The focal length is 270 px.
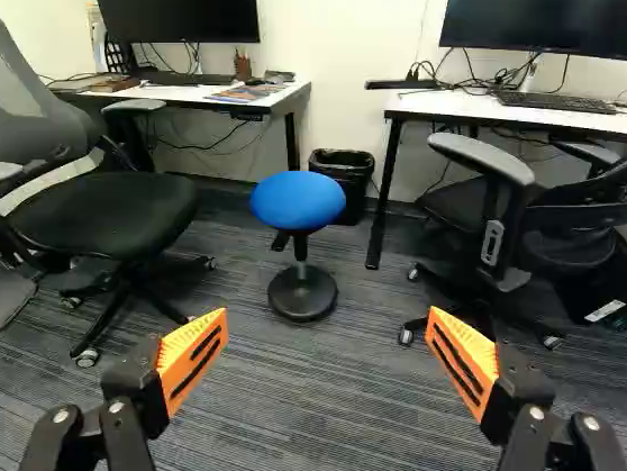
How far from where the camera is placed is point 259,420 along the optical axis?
847 mm

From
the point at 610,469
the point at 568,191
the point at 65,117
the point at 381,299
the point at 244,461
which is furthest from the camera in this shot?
the point at 381,299

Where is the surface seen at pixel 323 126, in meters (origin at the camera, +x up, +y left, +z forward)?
(0.667, -0.059, 1.690)

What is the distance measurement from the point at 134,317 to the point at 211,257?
0.434m

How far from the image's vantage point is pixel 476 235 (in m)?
0.755

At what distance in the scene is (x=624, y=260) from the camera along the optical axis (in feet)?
3.532

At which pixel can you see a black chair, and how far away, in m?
[579, 210], 0.556 m

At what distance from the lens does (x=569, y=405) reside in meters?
0.856

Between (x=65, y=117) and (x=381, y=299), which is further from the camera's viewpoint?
(x=381, y=299)

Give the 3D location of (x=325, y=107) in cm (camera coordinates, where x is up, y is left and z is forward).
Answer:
(74.9, -7.0, 162.1)

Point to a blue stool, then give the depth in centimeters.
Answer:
[298, 200], 84.0 centimeters

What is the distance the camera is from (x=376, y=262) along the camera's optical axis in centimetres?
143.0

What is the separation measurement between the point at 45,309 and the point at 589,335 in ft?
8.009

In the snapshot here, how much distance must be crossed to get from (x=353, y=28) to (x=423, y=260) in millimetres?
1236

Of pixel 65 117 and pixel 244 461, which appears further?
pixel 65 117

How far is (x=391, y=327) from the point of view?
1.128 m

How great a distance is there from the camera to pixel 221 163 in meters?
2.015

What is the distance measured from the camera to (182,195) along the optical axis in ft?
3.236

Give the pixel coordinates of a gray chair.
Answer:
[11, 97]

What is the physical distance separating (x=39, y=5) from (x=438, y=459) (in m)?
2.489
